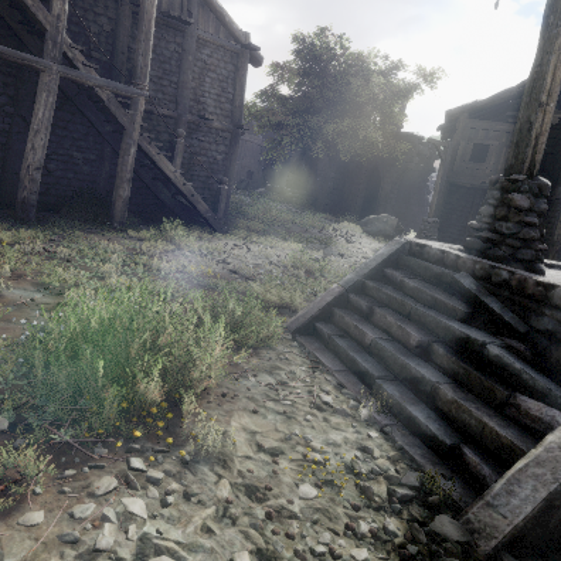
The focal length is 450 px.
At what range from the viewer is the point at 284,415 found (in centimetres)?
442

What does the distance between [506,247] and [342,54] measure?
2093 centimetres

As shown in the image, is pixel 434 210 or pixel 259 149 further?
pixel 259 149

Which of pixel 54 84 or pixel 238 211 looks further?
pixel 238 211

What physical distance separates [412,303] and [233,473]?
3.28 m

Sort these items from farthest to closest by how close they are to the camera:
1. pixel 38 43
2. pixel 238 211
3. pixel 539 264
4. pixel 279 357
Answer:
1. pixel 238 211
2. pixel 38 43
3. pixel 539 264
4. pixel 279 357

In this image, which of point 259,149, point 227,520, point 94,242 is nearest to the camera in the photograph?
point 227,520

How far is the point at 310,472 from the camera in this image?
12.2 ft

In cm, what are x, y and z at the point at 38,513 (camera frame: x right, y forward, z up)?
(-139, 270, -131)

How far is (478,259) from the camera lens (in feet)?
18.6

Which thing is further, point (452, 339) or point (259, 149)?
point (259, 149)

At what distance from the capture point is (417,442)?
444 cm

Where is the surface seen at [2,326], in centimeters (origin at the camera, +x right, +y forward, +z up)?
(-306, 484, -49)

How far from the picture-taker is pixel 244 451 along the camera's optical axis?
12.3 feet

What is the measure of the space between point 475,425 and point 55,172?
1254 centimetres

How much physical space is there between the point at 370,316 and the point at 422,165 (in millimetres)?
29508

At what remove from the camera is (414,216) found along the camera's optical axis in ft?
110

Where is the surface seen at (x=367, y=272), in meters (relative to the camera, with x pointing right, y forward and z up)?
(1.25, 6.78, 0.16)

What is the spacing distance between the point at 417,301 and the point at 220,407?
9.84 ft

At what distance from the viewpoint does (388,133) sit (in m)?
29.9

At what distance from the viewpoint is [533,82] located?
606cm

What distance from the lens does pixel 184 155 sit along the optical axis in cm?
1527

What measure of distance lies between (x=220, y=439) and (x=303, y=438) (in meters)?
0.77
